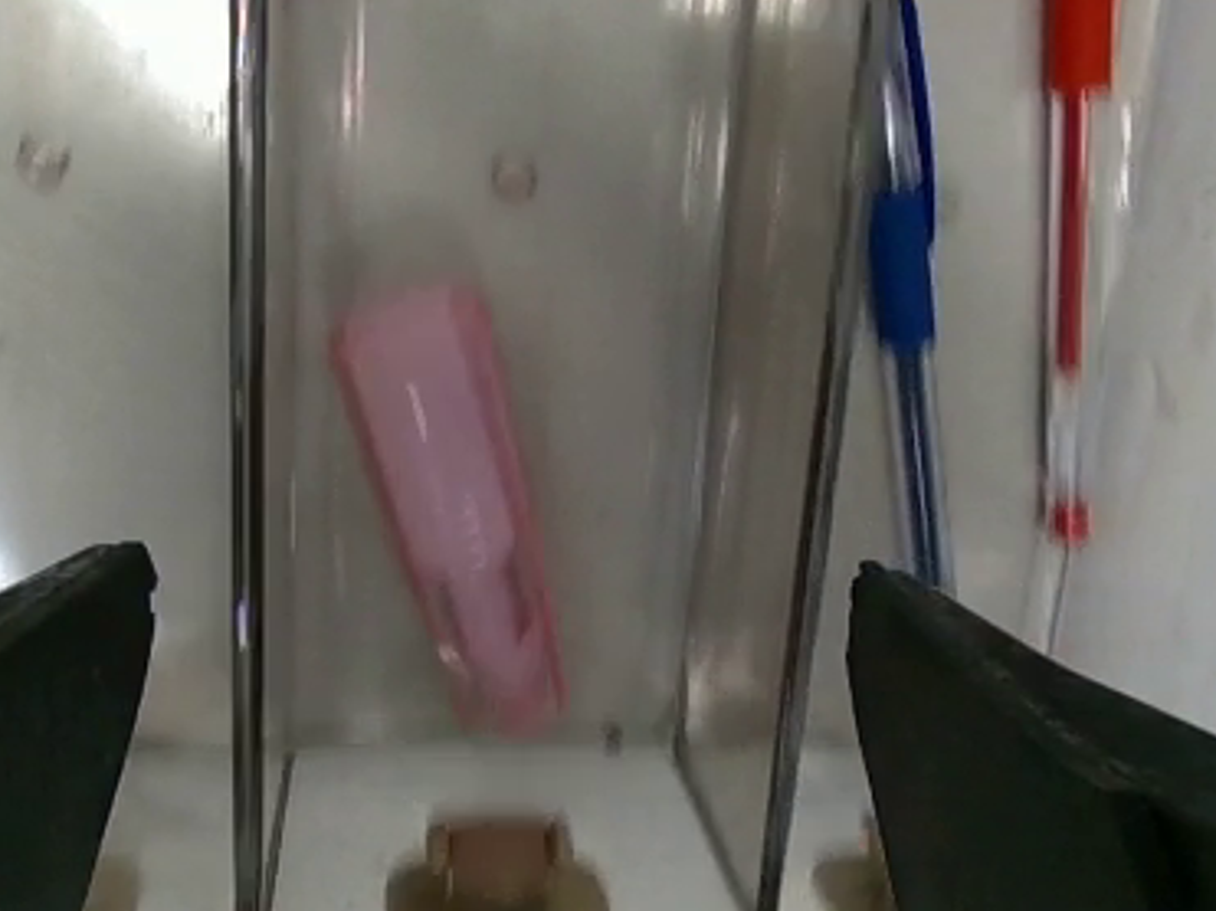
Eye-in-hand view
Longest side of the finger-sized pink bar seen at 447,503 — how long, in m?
It's about 0.084 m long.
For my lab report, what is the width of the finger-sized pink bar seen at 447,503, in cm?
About 2.5 cm.
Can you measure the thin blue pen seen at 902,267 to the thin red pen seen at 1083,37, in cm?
They're about 5.0 cm apart.
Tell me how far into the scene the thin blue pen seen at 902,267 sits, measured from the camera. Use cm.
The thin blue pen seen at 902,267 sits about 22.8 cm away.
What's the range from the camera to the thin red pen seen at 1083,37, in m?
Looks like 0.223 m.
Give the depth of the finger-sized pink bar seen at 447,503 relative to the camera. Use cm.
Roughly 22.6 cm.
